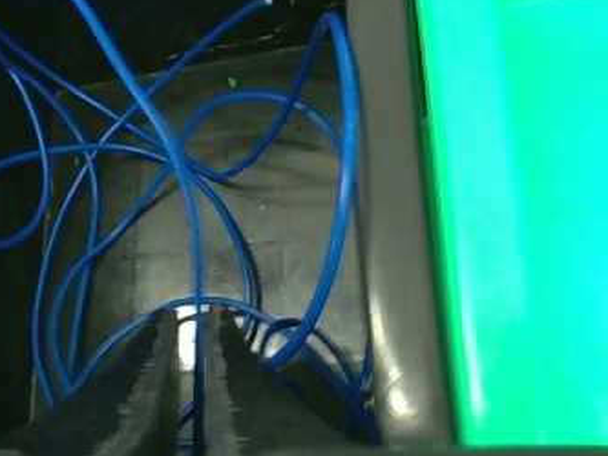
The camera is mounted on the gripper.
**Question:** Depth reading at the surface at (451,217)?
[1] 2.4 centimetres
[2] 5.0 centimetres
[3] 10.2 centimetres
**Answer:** 3

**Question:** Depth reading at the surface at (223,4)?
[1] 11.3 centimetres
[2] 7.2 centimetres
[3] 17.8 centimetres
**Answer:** 3

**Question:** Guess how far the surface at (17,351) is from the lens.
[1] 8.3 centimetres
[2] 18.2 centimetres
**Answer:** 2

